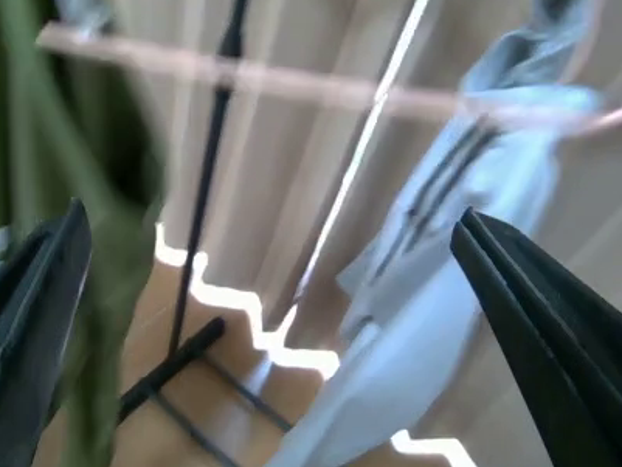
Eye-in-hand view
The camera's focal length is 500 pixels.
- The spot at pixel (x=278, y=383) vs the spot at pixel (x=380, y=176): is the first one nearer the camera? (yes/no)
- no
- Give me the range from the camera to the spot at pixel (x=266, y=140).
- roughly 859 mm
- Which of the spot at pixel (x=309, y=360) and the spot at pixel (x=503, y=0) is the camera farther from?
- the spot at pixel (x=309, y=360)
- distance from camera to the spot at pixel (x=597, y=267)?
- roughly 739 mm
- Measure the spot at pixel (x=503, y=0) to the spot at pixel (x=266, y=140), straight line.
- roughly 399 mm
